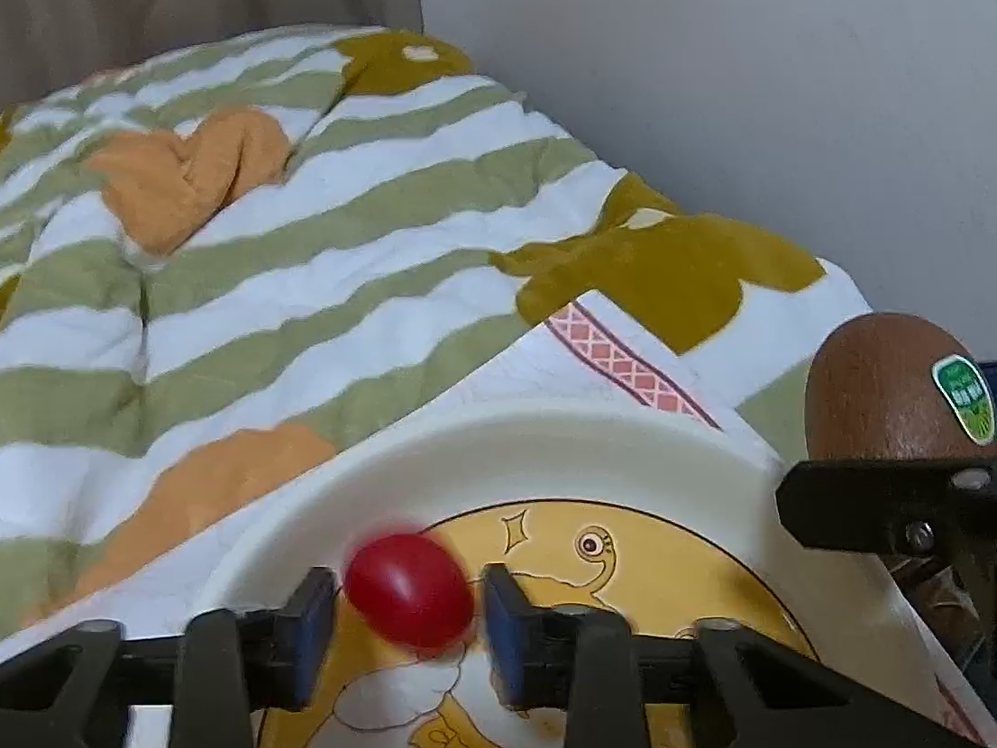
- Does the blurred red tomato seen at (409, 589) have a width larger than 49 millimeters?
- Nope.
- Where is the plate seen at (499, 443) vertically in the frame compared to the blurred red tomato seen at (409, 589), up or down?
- Up.
